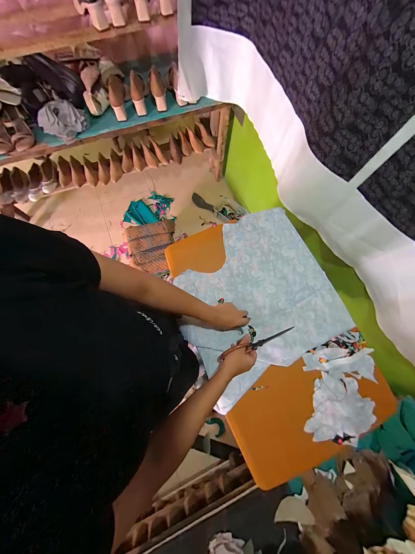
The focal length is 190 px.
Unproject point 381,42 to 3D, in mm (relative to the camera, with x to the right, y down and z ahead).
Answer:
(358, -480, 384)

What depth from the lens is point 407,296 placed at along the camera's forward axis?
0.597m

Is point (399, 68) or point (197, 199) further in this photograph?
point (197, 199)

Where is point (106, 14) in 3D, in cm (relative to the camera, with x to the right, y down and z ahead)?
(-40.1, -103.7, 74.0)

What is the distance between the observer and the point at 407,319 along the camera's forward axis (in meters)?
0.597

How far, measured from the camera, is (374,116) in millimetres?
450

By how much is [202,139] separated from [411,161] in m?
1.330

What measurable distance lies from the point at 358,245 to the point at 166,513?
1.248 m

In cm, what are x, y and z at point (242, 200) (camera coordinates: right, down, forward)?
(30.6, -67.1, 164.8)

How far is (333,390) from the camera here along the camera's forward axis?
540 mm

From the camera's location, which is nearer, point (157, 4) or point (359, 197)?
point (359, 197)

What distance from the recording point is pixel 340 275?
0.849 meters

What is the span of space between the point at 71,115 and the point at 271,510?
1687 millimetres

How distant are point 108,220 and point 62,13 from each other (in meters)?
1.004

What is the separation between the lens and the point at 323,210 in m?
0.706

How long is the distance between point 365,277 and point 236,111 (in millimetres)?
1098

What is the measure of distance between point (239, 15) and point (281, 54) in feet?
0.975

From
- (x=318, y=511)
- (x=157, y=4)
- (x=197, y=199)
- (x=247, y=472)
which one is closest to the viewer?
(x=318, y=511)

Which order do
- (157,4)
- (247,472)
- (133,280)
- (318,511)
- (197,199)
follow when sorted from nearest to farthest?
(133,280) < (318,511) < (247,472) < (157,4) < (197,199)

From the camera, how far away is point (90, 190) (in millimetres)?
1545

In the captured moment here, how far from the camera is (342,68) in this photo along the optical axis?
47.9cm

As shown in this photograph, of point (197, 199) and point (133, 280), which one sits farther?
point (197, 199)

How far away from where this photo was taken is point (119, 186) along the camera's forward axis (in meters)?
1.584
